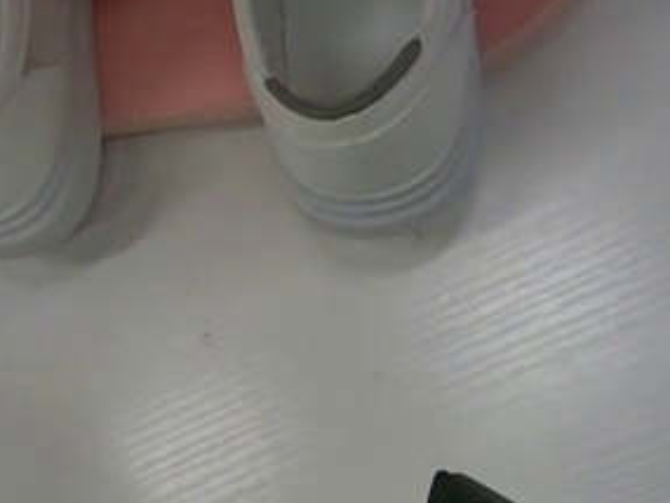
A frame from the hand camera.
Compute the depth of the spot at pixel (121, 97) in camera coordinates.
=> ~36.3cm.
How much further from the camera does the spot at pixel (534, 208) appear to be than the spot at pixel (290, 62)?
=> ~5.0cm.
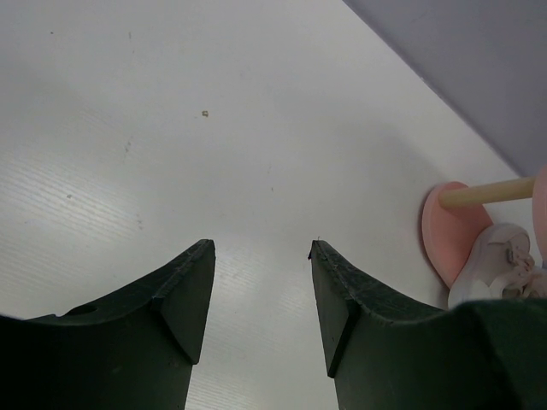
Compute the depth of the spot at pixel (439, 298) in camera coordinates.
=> ~58.2cm.
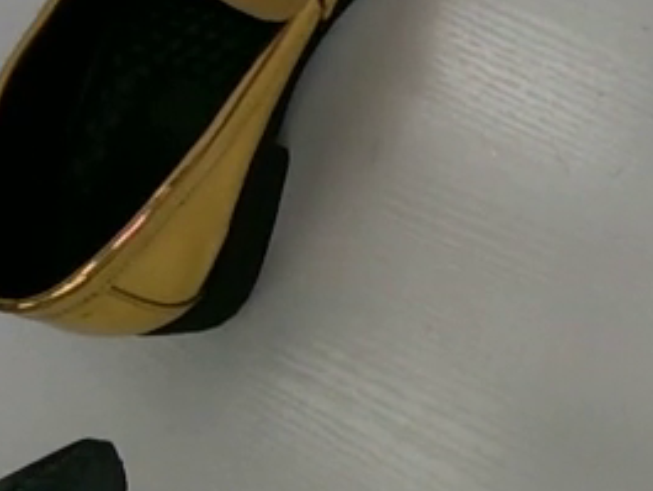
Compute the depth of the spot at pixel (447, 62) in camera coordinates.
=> ~34.0cm.
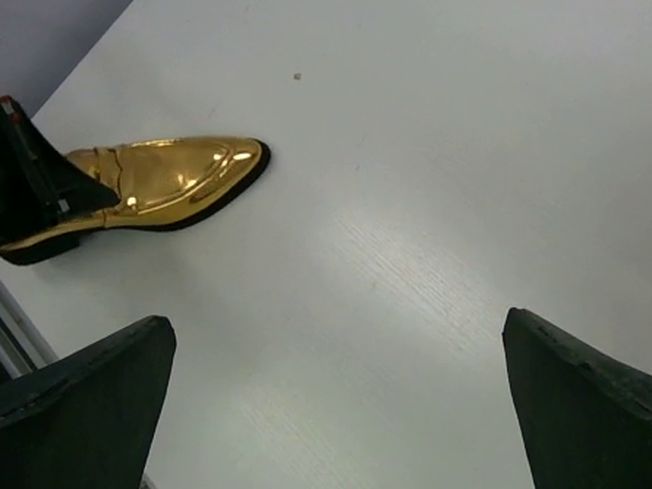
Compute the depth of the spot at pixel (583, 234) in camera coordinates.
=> ~45.1cm.
